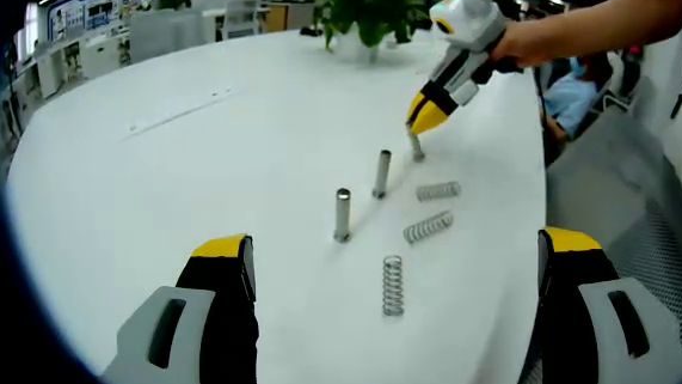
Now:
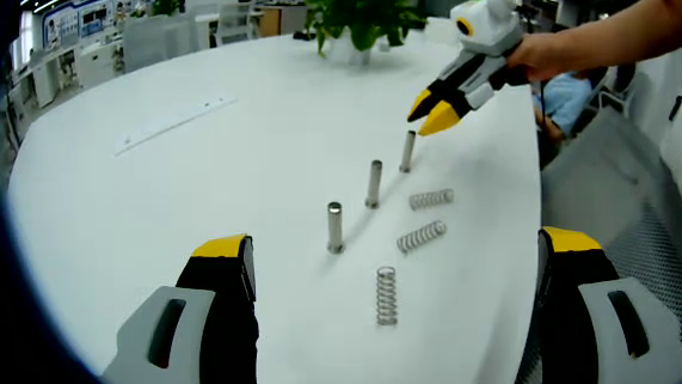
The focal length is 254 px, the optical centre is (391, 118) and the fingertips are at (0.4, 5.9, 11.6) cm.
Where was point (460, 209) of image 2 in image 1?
[466, 202]
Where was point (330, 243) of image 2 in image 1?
[337, 232]
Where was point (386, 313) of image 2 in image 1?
[392, 303]
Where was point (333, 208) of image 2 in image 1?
[342, 194]
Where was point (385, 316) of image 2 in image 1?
[391, 306]
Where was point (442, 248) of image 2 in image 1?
[449, 239]
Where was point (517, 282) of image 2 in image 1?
[522, 275]
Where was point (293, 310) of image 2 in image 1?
[298, 299]
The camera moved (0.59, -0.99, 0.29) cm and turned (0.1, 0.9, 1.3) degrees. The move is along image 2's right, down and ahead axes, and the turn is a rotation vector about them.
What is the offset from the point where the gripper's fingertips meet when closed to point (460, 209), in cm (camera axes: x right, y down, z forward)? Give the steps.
In image 1: (466, 202)
Lens distortion: small
With the camera's turn undone = (466, 202) rotated by (-0.1, -0.9, -1.3) degrees = (464, 200)
Disparity in y = 200 - 209 = -9 px, too small to triangulate
Depth: about 28.6 cm
Right of the camera: about 8.3 cm
Down from the camera: about 11.0 cm
Offset = (right, down, depth) - fingertips = (8.3, 11.0, 28.6) - (0.4, 5.9, 11.6) = (7.9, 5.1, 17.0) cm
Would the fingertips close on that exact spot? no
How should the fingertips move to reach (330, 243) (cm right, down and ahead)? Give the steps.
In image 1: (337, 232)
Lens distortion: too large to triangulate
Depth: about 20.8 cm
Right of the camera: about -5.7 cm
Down from the camera: about 11.4 cm
Offset = (right, down, depth) - fingertips = (-5.7, 11.4, 20.8) - (0.4, 5.9, 11.6) = (-6.1, 5.5, 9.2) cm
Would the fingertips close on that exact spot? no
